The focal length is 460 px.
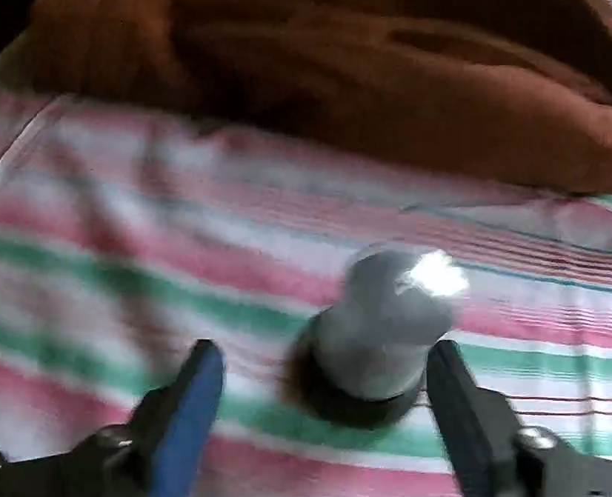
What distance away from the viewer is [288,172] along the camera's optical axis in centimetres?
25.5

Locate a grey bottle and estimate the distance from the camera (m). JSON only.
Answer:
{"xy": [378, 332], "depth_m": 0.145}

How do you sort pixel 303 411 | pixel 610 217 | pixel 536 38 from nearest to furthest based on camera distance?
pixel 303 411 → pixel 610 217 → pixel 536 38

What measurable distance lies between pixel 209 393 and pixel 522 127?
0.768ft

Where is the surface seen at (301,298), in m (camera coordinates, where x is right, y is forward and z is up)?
(-0.002, 0.208, -0.023)

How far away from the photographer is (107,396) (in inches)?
6.66

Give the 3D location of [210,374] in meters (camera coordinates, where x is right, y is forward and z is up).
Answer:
(-0.024, 0.109, -0.032)

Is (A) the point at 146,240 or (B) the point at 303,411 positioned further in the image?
(A) the point at 146,240

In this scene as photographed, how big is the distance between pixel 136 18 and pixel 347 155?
0.557 feet

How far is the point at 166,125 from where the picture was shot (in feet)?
0.890

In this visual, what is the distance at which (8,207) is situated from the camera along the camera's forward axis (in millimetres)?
220

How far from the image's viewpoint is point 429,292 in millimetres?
143

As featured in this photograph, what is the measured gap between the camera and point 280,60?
0.261 m

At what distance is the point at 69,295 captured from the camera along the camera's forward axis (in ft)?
0.638

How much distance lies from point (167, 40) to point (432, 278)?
238 mm

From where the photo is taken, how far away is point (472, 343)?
0.670 ft

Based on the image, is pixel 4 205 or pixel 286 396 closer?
pixel 286 396

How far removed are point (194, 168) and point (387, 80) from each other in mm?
123
